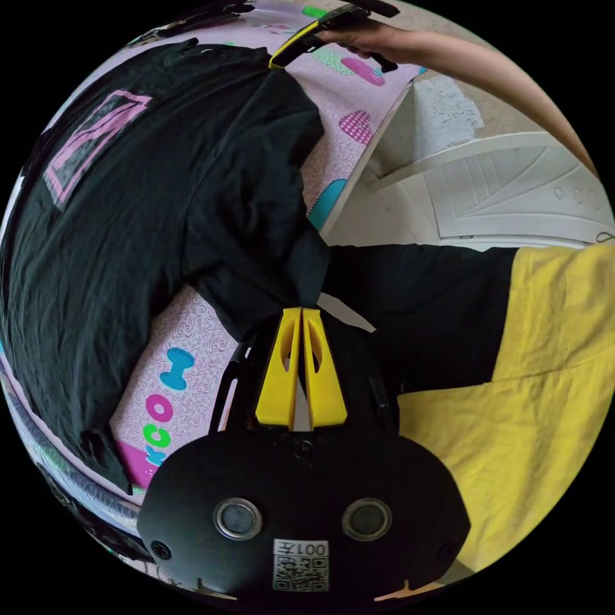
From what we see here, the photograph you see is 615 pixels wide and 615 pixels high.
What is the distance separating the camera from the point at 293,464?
4.2cm
